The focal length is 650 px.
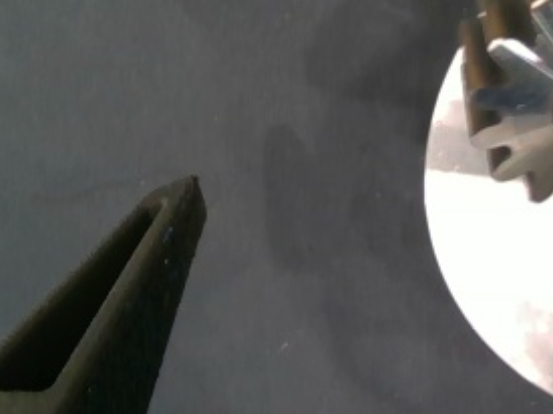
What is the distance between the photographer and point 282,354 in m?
0.194

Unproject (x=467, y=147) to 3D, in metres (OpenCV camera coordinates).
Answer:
(0.045, -0.014, 0.149)

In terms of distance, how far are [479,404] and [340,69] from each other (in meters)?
0.102

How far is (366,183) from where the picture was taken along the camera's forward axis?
0.166 meters

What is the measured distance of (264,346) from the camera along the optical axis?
194 mm

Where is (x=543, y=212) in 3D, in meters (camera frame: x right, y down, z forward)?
(0.064, 0.001, 0.148)

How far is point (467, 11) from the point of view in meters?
0.144

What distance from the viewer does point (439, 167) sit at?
15.3 cm

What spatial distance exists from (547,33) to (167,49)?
105 millimetres

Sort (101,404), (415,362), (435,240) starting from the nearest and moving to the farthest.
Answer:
1. (101,404)
2. (435,240)
3. (415,362)

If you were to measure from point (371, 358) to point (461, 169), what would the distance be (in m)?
0.065

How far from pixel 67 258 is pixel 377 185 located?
3.74 inches

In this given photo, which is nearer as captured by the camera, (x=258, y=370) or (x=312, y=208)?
(x=312, y=208)

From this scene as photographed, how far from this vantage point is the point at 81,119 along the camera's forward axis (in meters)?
0.185

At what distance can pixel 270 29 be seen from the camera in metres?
0.160

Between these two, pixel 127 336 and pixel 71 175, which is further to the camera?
pixel 71 175

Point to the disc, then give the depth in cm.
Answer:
(493, 298), 16.0 cm

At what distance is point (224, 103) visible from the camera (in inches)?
6.73
